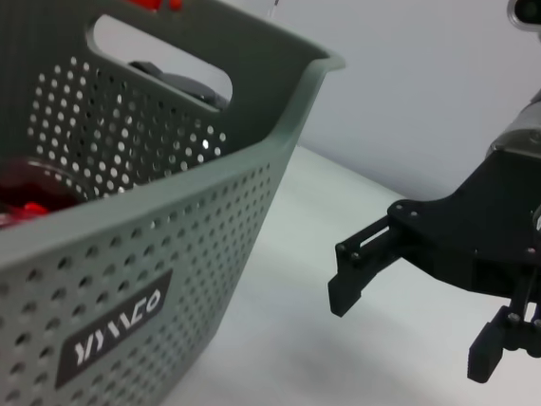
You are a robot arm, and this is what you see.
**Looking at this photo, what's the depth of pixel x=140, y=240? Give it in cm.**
18.6 centimeters

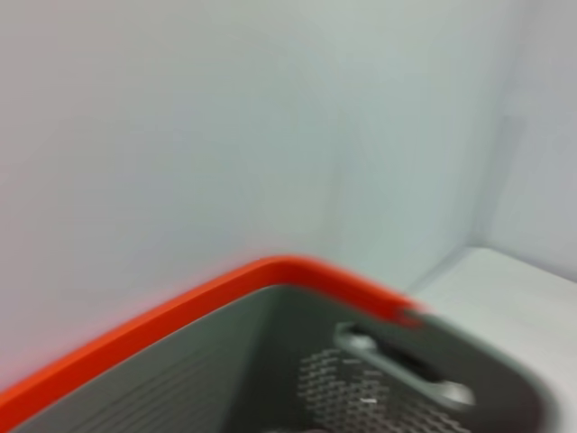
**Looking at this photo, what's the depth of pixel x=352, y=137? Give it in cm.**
46.7 centimeters

